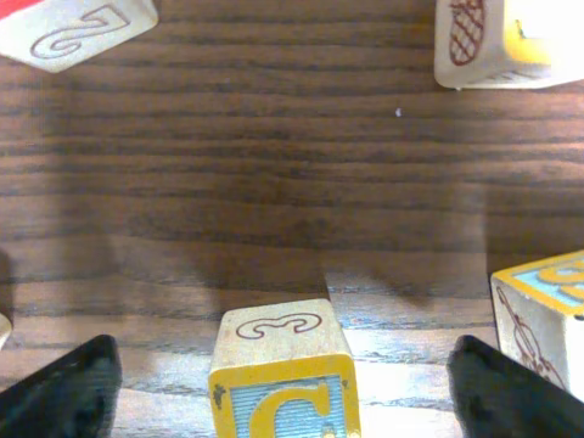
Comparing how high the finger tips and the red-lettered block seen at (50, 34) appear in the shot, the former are lower.
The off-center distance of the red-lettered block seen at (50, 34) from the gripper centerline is 4.5 centimetres left.
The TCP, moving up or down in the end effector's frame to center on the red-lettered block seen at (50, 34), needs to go 7.1 centimetres up.
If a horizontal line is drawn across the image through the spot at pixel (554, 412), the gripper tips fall above it.
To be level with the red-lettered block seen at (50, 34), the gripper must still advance 1.4 centimetres.
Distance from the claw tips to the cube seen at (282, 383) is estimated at 1.7 centimetres.
